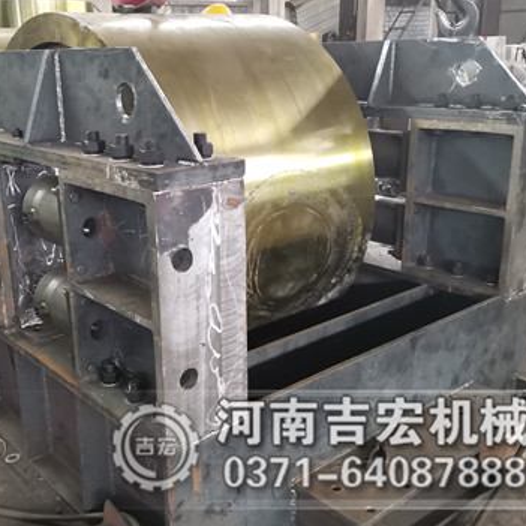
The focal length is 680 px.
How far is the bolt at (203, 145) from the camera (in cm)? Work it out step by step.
Opposite edges: (196, 132), (210, 158)
Real size ≈ 7.4 cm
Apparent size = √((210 − 196)² + (158 − 132)²) = 30 px
Depth = focal length × real size / apparent size = 680 × 7.4 / 30 = 167.7 cm
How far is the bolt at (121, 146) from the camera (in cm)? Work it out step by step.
Opposite edges: (108, 149), (134, 148)
Real size ≈ 6.5 cm
Apparent size = √((134 − 108)² + (149 − 148)²) = 26 px
Depth = focal length × real size / apparent size = 680 × 6.5 / 26 = 170.0 cm
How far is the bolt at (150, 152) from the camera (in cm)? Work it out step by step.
Opposite edges: (137, 157), (164, 157)
Real size ≈ 6.4 cm
Apparent size = 164 − 137 = 27 px
Depth = focal length × real size / apparent size = 680 × 6.4 / 27 = 161.2 cm
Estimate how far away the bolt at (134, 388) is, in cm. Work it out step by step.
Opposite edges: (133, 375), (133, 403)
Real size ≈ 8.3 cm
Apparent size = 403 − 375 = 28 px
Depth = focal length × real size / apparent size = 680 × 8.3 / 28 = 201.6 cm
